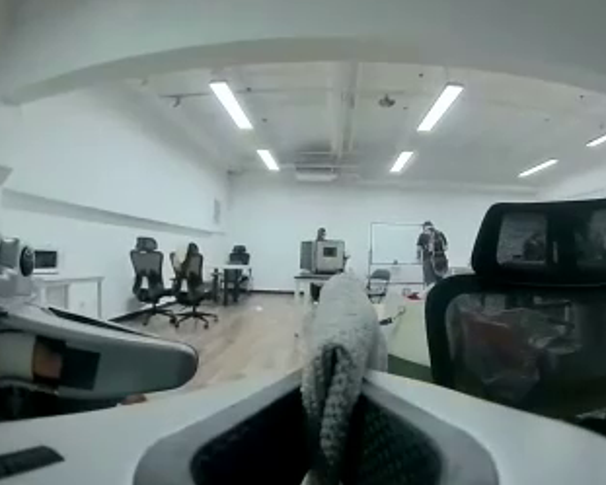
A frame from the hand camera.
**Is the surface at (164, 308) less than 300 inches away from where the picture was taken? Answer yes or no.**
yes

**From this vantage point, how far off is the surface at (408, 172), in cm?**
502.7 centimeters

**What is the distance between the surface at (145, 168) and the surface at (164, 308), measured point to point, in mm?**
2084 millimeters

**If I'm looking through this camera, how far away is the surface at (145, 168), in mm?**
3904 millimeters

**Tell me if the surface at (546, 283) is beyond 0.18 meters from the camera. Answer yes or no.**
yes

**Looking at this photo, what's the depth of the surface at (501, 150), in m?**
4.320 meters

